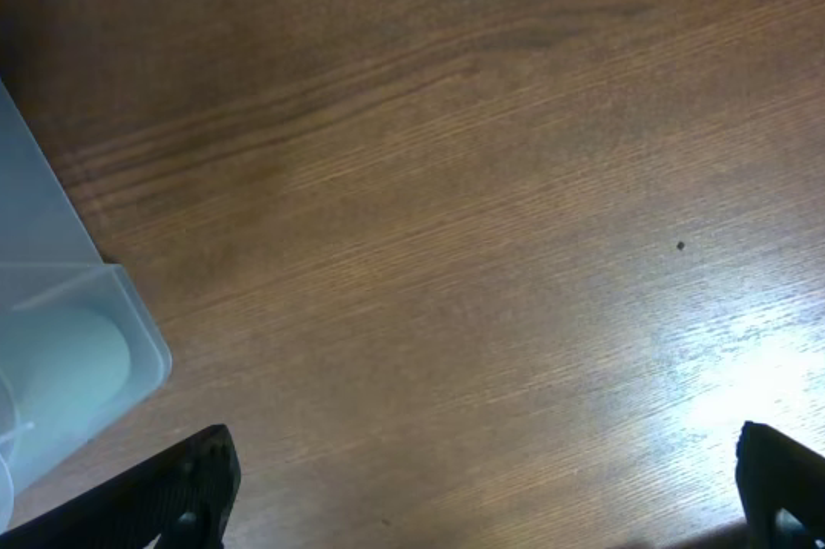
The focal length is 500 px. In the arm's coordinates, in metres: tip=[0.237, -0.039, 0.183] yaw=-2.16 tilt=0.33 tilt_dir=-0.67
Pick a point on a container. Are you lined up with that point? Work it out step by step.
Container: at (51, 319)
Where the gripper would land: (467, 299)
Error right in the picture ~ -0.231 m
Error up in the picture ~ -0.011 m
Picture right, in the arm's axes = (cos(yaw), sin(yaw)) = (cos(-2.16), sin(-2.16)) = (-0.556, -0.831)
Picture up, in the arm's axes = (-sin(yaw), cos(yaw)) = (0.831, -0.556)
Move = error right * picture right + error up * picture up = -0.231 * (-0.556, -0.831) + (-0.011) * (0.831, -0.556) = (0.119, 0.198) m
New position = tip + move = (0.237, -0.039) + (0.119, 0.198) = (0.356, 0.159) m
Length of the move = sqrt(0.119**2 + 0.198**2) = 0.231 m
Lined up (within 0.02 m)? 0.231 >= 0.02, so no
